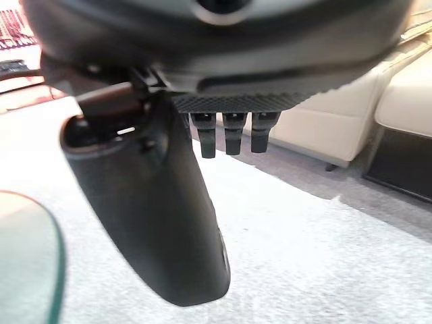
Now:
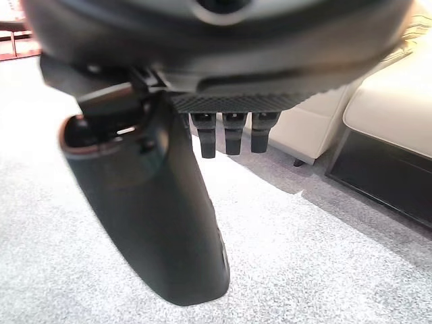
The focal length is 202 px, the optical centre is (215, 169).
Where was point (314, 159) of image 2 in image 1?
[348, 162]
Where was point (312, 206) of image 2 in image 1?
[352, 210]
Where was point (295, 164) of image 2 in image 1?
[327, 169]
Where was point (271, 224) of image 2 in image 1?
[311, 231]
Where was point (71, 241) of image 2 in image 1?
[117, 256]
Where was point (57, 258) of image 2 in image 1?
[107, 273]
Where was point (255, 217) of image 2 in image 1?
[292, 224]
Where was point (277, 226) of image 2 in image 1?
[318, 233]
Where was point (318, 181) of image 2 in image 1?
[355, 185]
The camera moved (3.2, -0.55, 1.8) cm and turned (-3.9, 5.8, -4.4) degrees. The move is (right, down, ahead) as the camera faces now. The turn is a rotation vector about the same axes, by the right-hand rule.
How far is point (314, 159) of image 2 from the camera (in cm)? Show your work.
Same point in image 1: (348, 162)
Lens distortion: small
Corrected for the turn = (348, 162) rotated by (3.9, -5.8, 4.4) degrees = (321, 158)
Shift in x = 321 - 314 = 7 px, too small to triangulate
Depth by eye ≈ 66.5 cm
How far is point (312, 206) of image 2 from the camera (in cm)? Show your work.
Same point in image 1: (352, 210)
Lens distortion: small
Corrected for the turn = (352, 210) rotated by (3.9, -5.8, 4.4) degrees = (320, 203)
Shift in x = 320 - 312 = 8 px, too small to triangulate
Depth by eye ≈ 60.8 cm
